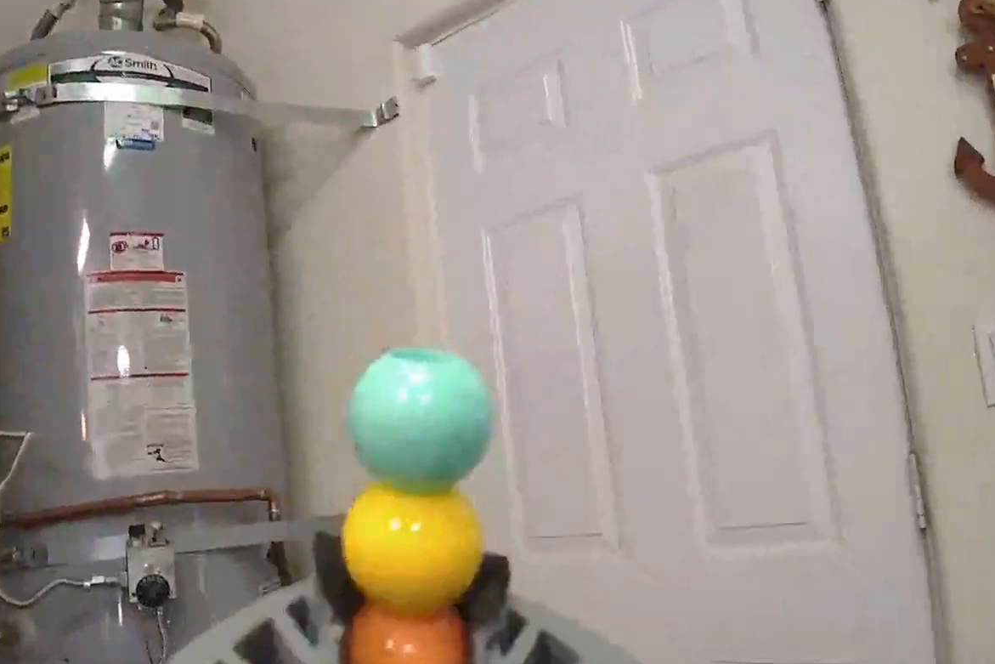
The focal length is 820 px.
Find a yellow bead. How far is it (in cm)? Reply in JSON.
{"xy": [408, 545], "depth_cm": 9.2}
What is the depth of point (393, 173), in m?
1.739
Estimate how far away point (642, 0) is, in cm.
139.8
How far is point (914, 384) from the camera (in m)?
1.064
